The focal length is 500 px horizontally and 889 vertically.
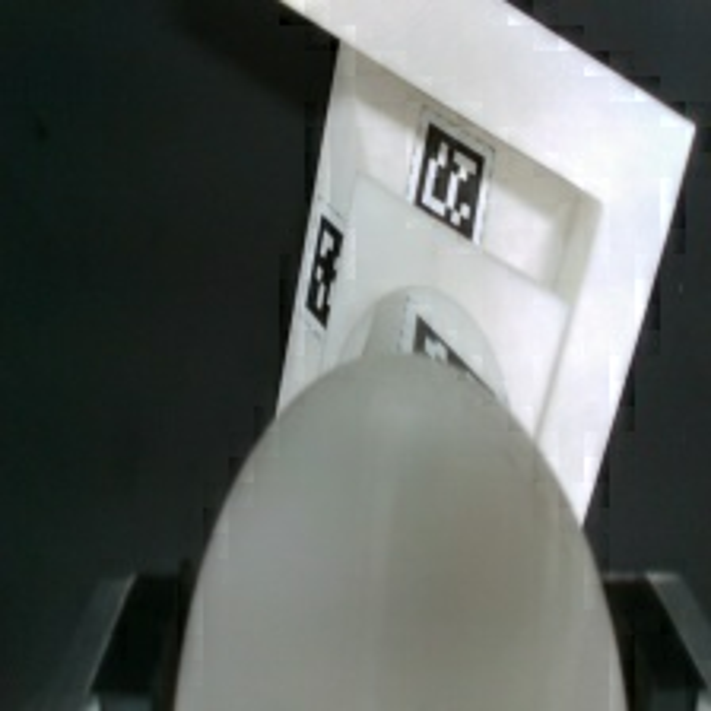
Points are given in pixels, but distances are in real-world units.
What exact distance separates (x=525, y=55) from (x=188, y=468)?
15.6 cm

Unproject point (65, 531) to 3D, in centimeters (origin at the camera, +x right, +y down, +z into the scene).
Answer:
(-12.9, 4.5, 22.0)

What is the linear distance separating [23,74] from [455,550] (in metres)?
0.200

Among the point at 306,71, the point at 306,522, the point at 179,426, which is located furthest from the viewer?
the point at 179,426

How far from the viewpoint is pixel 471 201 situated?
16.6 cm

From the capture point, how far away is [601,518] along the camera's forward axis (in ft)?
0.657

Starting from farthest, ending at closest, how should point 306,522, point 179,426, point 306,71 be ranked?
point 179,426, point 306,71, point 306,522

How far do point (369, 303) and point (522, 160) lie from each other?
7.0 centimetres

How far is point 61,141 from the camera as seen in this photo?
0.192 metres

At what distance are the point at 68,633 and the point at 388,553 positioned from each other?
0.723 ft

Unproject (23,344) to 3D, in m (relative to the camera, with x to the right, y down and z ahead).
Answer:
(-0.139, -0.001, 0.207)

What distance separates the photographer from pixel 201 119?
0.187 meters

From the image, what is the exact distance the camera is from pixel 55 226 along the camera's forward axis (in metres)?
0.198

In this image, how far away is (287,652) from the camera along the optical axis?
64 millimetres

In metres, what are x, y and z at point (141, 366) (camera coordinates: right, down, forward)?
(-0.089, 0.004, 0.205)

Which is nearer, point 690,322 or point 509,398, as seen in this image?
point 509,398

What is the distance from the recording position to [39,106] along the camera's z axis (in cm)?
19.1

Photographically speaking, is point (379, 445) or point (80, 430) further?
point (80, 430)

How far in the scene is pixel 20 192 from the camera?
19.6cm

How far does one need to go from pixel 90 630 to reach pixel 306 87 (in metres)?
0.130

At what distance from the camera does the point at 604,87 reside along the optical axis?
14.6 cm

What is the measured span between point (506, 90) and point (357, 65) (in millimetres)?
49

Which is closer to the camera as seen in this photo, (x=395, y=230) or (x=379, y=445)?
(x=379, y=445)
